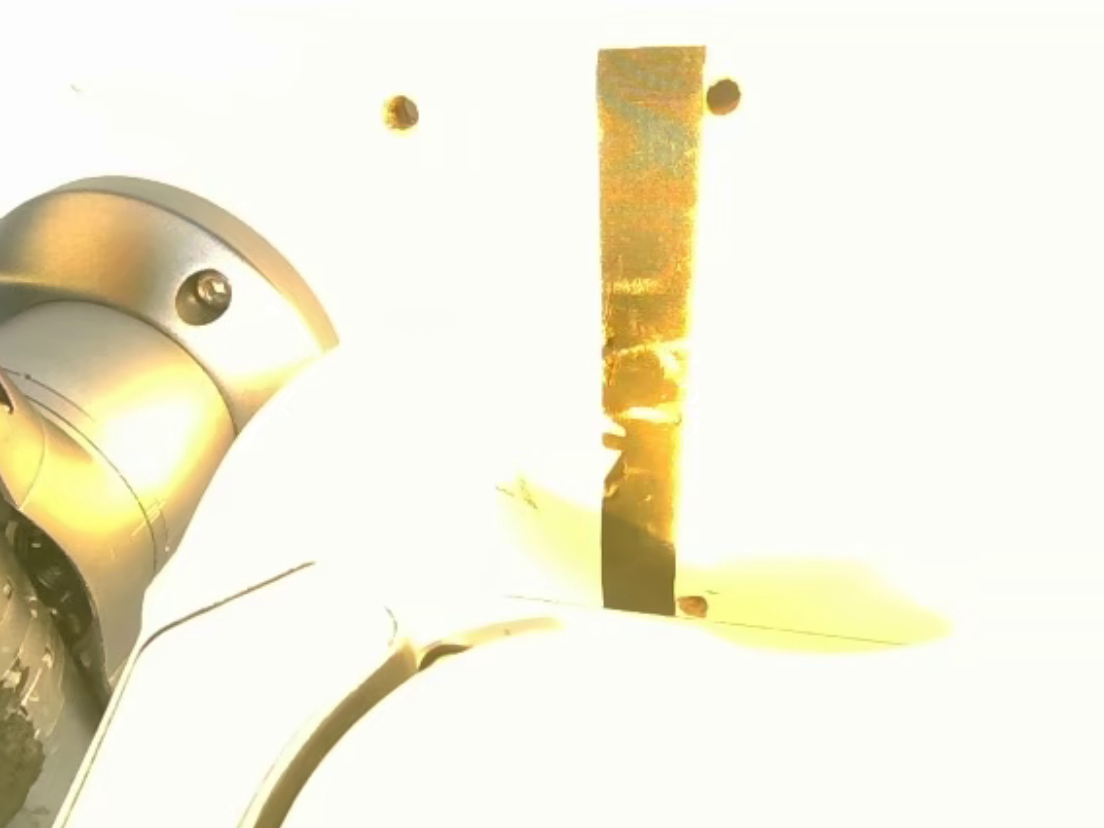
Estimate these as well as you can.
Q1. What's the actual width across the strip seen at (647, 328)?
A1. roughly 1.9 centimeters

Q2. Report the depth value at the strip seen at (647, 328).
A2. roughly 17.3 centimeters

